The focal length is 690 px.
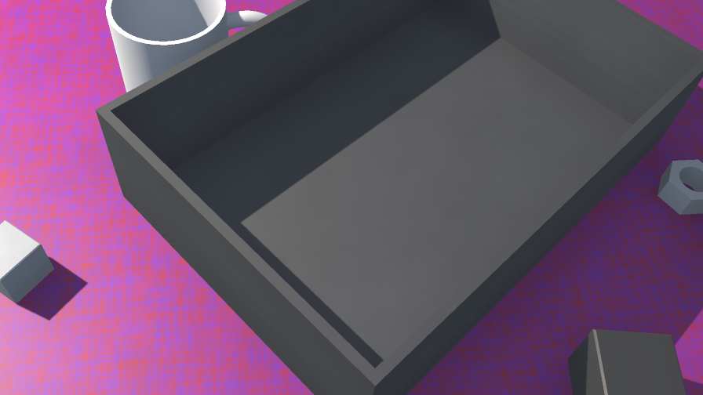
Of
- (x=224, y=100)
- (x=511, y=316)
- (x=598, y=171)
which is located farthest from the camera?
(x=224, y=100)

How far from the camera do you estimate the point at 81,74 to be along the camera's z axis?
48.2cm

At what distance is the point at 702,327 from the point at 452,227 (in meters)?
0.156

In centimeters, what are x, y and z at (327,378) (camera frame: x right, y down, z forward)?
(-1.1, 8.7, 32.8)

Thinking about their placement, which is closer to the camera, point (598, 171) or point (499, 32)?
point (598, 171)

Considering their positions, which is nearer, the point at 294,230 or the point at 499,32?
the point at 294,230

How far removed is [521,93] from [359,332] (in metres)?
0.227

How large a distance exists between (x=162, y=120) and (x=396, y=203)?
0.151 meters

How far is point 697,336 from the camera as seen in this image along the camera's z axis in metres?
0.399

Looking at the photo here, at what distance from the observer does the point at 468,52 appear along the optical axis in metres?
0.522

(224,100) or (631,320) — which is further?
(224,100)

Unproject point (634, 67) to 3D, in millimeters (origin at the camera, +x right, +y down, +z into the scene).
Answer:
(191, -88, 464)

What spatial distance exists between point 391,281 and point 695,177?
223 mm

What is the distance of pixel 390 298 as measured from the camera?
39.4 centimetres

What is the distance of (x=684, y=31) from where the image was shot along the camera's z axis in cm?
56.2

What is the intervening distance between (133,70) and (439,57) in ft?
0.733

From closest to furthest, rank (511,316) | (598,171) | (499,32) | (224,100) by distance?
(598,171) → (511,316) → (224,100) → (499,32)

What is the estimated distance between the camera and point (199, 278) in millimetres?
396

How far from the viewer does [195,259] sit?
0.383 m

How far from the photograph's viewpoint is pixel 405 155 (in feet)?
1.502

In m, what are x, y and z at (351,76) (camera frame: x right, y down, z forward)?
(0.000, -0.088, 0.498)

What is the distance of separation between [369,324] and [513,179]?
0.477 feet

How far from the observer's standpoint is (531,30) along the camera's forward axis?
0.510m
